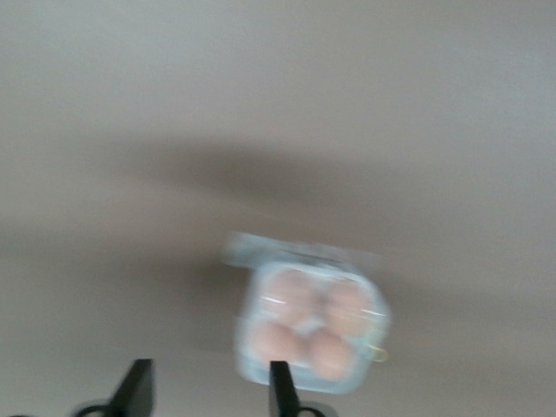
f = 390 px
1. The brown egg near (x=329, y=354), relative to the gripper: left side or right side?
right
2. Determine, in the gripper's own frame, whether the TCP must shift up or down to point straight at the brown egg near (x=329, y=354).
down
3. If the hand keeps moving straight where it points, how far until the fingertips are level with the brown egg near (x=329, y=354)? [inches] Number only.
6.7
